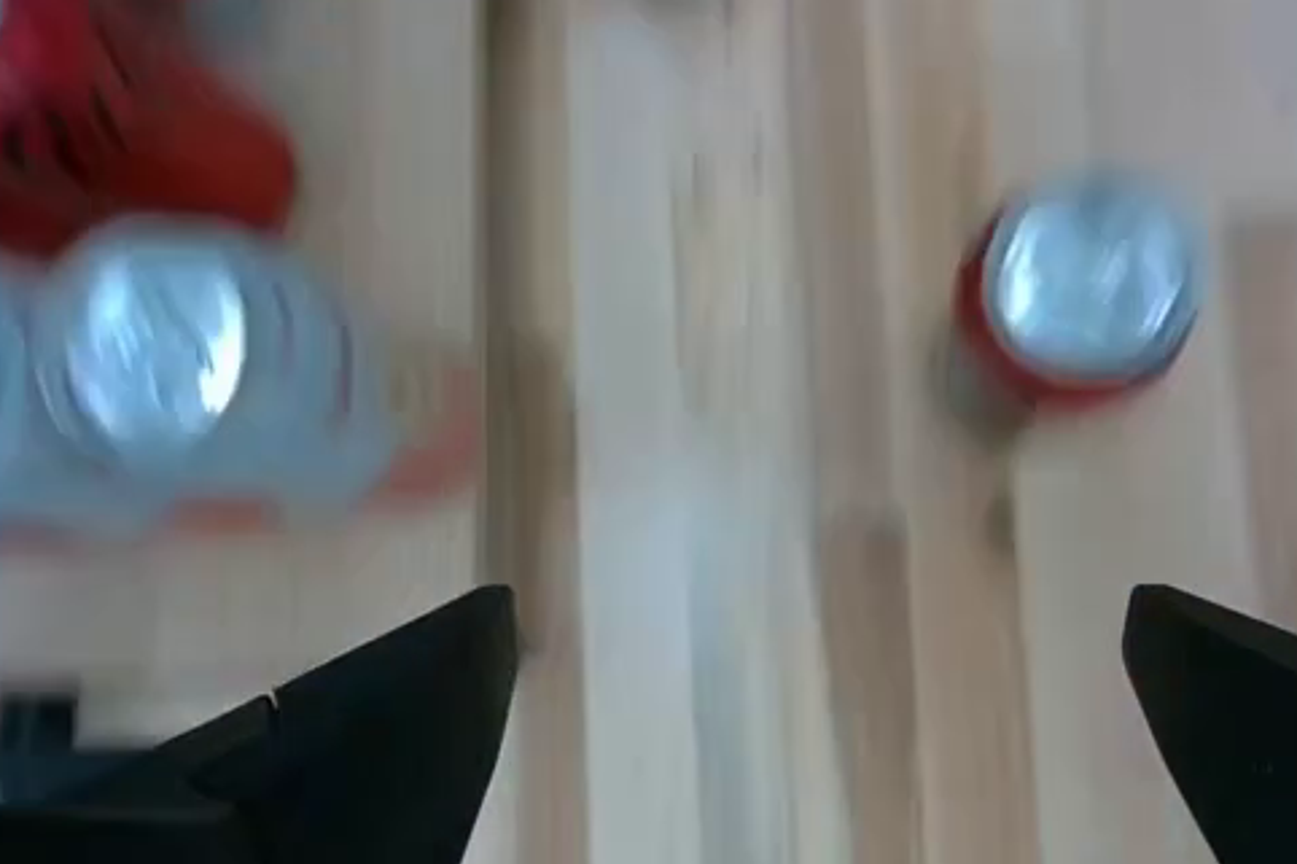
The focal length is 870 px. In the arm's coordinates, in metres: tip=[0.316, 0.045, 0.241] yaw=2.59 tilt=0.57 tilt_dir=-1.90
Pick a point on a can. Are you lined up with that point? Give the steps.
Can: at (1091, 286)
Going straight down, the gripper lands at: (857, 648)
Gap right in the image ≈ 0.076 m
Gap up in the image ≈ 0.105 m
Image right, in the arm's axes = (cos(yaw), sin(yaw)) = (cos(2.59), sin(2.59)) = (-0.852, 0.524)
Image up, in the arm's axes = (-sin(yaw), cos(yaw)) = (-0.524, -0.852)
Move = gap right * image right + gap up * image up = 0.076 * (-0.852, 0.524) + 0.105 * (-0.524, -0.852) = (-0.120, -0.050) m
Goal = tip + move = (0.316, 0.045) + (-0.120, -0.050) = (0.196, -0.005) m
Length of the move = sqrt((-0.120)^2 + (-0.050)^2) = 0.130 m
Lined up (within 0.02 m)? 0.130 >= 0.02, so no
